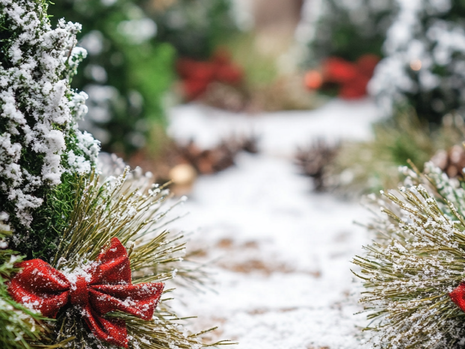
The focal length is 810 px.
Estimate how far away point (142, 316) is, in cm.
43.2
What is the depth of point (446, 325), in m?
0.46
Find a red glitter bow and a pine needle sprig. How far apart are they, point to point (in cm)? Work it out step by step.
Red glitter bow: at (88, 292), depth ~ 43.5 cm
Pine needle sprig: at (153, 343), depth ~ 44.6 cm
Gap in the image plane ~ 4.5 cm
Depth gap = 44.6 - 43.5 = 1.1 cm
Total distance = sqrt(gap in the image plane**2 + depth gap**2) = sqrt(4.5**2 + 1.1**2) = 4.6 cm
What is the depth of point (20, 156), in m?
0.44
